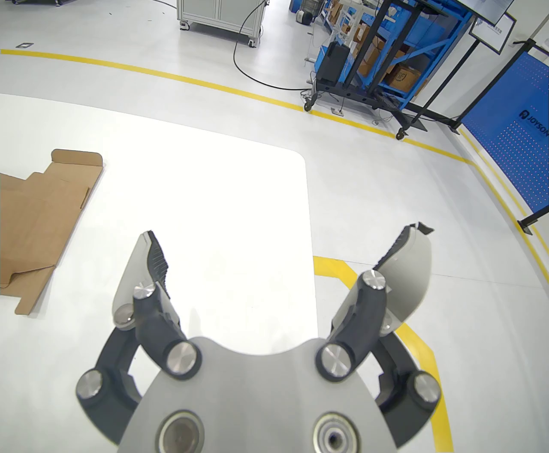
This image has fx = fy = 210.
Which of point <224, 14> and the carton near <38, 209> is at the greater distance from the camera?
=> Point <224, 14>
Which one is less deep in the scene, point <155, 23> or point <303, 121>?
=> Point <303, 121>
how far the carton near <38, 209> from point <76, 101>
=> 5.3 ft
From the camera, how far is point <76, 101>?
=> 4.3 ft
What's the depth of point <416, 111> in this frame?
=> 8.2 ft
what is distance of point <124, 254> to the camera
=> 0.8 ft
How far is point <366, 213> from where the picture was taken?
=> 4.2 ft
